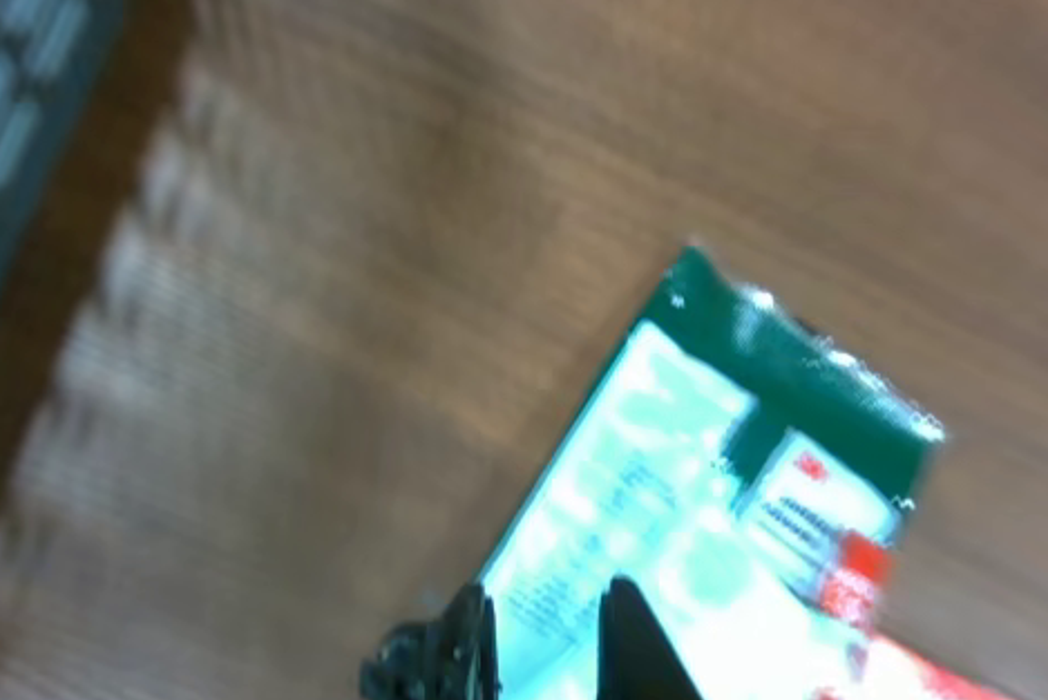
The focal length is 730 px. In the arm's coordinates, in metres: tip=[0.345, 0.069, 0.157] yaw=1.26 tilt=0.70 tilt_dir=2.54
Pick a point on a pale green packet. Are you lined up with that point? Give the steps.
Pale green packet: at (738, 419)
Going straight down, the gripper lands at: (437, 553)
Error right in the image ≈ 0.109 m
Error up in the image ≈ 0.050 m
Image right, in the arm's axes = (cos(yaw), sin(yaw)) = (cos(1.26), sin(1.26)) = (0.306, 0.952)
Image up, in the arm's axes = (-sin(yaw), cos(yaw)) = (-0.952, 0.306)
Move = error right × image right + error up × image up = 0.109 × (0.306, 0.952) + 0.050 × (-0.952, 0.306) = (-0.014, 0.119) m
Goal = tip + move = (0.345, 0.069) + (-0.014, 0.119) = (0.331, 0.188) m
Length of the move = √((-0.014)² + 0.119²) = 0.120 m
Lined up (within 0.02 m)? 0.120 ≥ 0.02, so no
